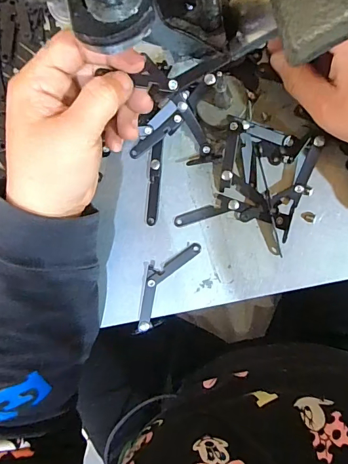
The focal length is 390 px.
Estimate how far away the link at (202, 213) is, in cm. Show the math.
Endpoints: (173, 223), (238, 201)
Actual size ≈ 5.4 cm
Apparent size = √((238 - 173)² + (223 - 201)²) = 69 px
Distance = focal length × actual size / apparent size = 390 × 5.4 / 69 = 30.5 cm
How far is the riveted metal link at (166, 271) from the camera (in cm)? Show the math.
Endpoints: (193, 242), (137, 333)
Actual size ≈ 8.6 cm
Apparent size = √((193 - 137)² + (333 - 242)²) = 107 px
Distance = focal length × actual size / apparent size = 390 × 8.6 / 107 = 31.3 cm
